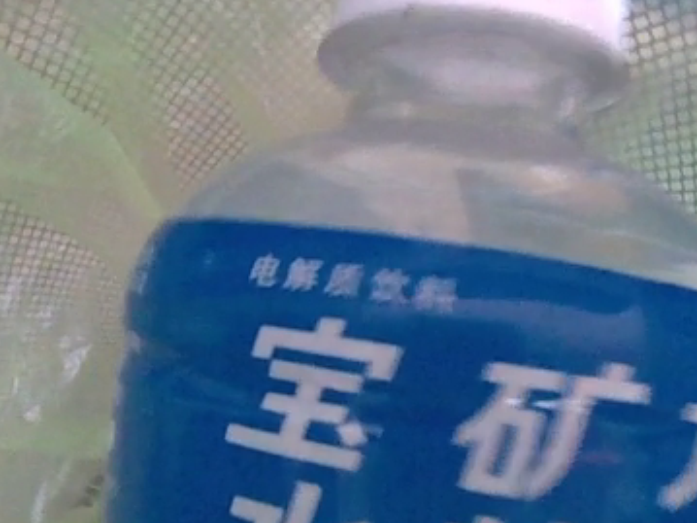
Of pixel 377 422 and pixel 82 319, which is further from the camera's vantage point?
pixel 82 319

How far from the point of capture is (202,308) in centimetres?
6.2

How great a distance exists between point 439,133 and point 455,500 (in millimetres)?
32

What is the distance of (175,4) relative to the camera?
0.174 meters

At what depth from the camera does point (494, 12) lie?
2.62 inches

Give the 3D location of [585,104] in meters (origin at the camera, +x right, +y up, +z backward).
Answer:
(0.023, 0.015, -0.075)

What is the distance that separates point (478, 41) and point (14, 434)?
0.724 feet

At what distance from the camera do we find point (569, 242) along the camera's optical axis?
6.0cm

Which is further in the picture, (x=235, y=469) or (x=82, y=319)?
(x=82, y=319)

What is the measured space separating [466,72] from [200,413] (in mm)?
38

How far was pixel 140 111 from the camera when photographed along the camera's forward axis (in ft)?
0.632

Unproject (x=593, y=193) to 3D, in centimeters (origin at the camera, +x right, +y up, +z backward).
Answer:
(2.1, 0.6, -6.5)

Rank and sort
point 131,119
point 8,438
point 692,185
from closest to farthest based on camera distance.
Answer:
point 692,185, point 131,119, point 8,438

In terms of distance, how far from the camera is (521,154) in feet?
0.217

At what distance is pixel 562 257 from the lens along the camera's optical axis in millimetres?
58

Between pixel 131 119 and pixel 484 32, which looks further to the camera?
pixel 131 119

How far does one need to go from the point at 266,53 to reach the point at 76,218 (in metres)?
0.071

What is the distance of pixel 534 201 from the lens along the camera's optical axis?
6.2 cm

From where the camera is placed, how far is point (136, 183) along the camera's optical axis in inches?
8.31

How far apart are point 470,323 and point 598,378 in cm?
1.0

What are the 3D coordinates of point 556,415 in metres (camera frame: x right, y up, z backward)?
(0.015, -0.011, -0.053)

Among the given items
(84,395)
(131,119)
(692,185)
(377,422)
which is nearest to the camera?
(377,422)
